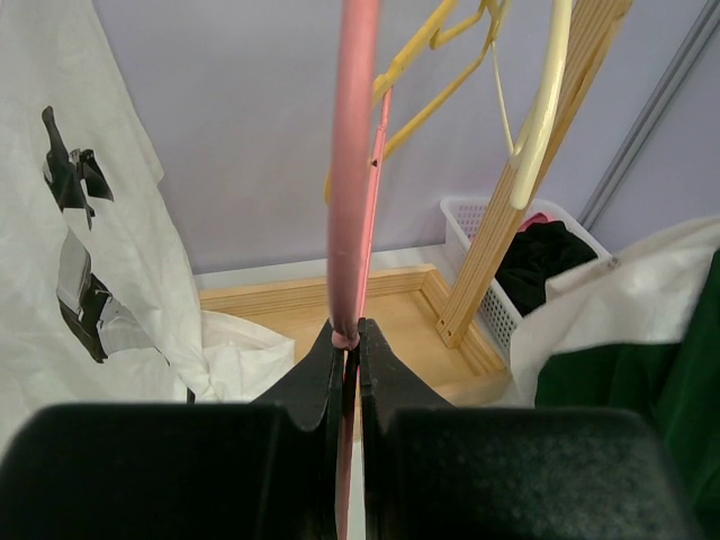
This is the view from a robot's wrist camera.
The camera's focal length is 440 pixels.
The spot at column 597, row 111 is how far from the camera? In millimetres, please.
800mm.
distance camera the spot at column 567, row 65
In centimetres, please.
41.0cm.
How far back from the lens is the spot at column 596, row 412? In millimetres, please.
34mm.
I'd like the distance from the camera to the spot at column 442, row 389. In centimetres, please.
54.0cm.
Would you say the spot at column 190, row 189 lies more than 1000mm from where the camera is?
No.
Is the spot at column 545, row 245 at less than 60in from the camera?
Yes.
